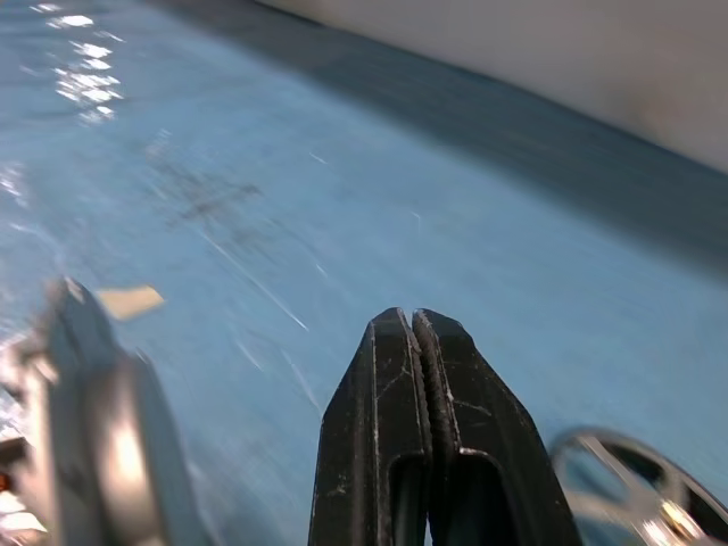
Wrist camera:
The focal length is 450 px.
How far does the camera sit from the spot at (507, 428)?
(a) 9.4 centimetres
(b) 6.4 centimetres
(b)
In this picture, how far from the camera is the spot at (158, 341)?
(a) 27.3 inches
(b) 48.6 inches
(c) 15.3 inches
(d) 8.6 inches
(d)
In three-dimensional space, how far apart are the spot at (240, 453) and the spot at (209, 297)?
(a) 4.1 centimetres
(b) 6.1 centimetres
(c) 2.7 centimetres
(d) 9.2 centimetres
(d)
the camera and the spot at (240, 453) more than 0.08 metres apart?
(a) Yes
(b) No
(a)
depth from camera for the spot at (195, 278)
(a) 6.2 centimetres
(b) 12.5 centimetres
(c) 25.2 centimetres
(c)
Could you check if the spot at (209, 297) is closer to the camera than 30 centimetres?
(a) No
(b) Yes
(b)
